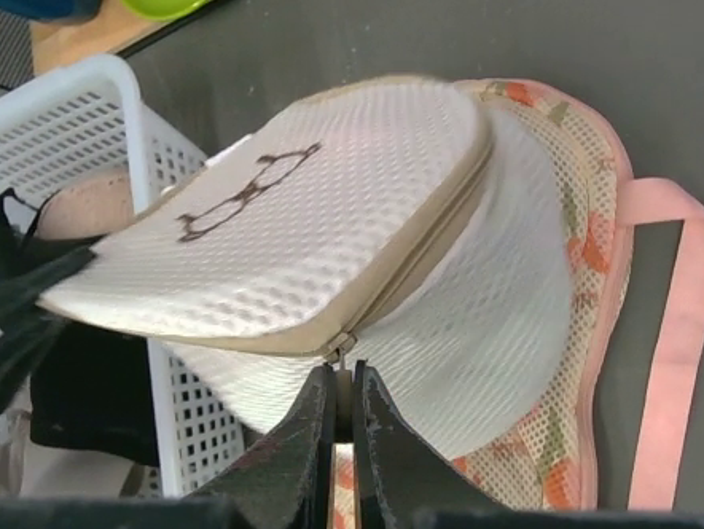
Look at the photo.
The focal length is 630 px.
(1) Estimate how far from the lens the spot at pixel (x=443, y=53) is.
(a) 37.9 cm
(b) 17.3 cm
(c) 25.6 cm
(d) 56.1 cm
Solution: a
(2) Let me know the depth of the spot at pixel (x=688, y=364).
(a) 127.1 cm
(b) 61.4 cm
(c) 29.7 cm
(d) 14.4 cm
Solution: c
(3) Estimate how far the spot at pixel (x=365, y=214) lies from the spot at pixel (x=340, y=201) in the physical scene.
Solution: 1.3 cm
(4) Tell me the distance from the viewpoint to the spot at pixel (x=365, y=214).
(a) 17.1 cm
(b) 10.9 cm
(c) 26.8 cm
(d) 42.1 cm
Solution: a
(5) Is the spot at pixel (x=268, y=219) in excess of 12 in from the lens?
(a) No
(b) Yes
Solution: a
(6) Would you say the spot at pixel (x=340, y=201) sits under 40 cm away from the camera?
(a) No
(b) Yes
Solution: b
